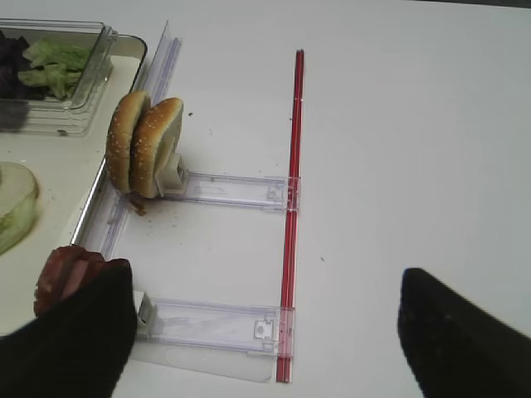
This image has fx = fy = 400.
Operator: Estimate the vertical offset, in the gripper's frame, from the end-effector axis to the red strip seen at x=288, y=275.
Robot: Down: 12.9 cm.
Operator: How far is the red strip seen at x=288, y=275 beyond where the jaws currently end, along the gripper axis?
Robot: 20.3 cm.
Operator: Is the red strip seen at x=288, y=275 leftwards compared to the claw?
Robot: No.
